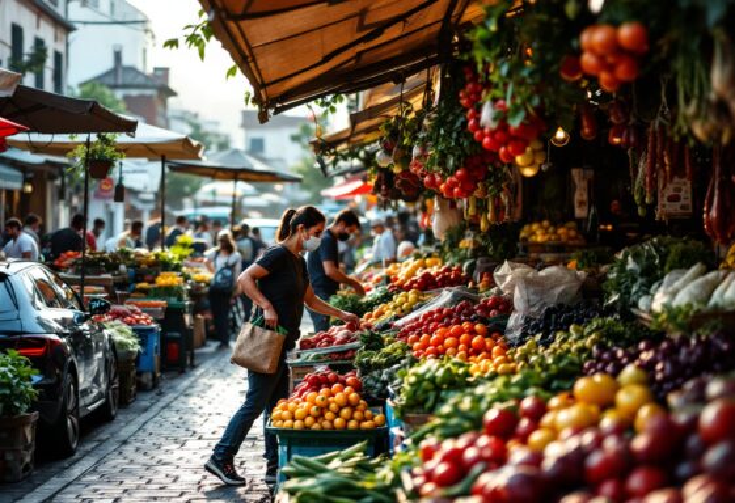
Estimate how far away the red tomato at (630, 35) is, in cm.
433.6
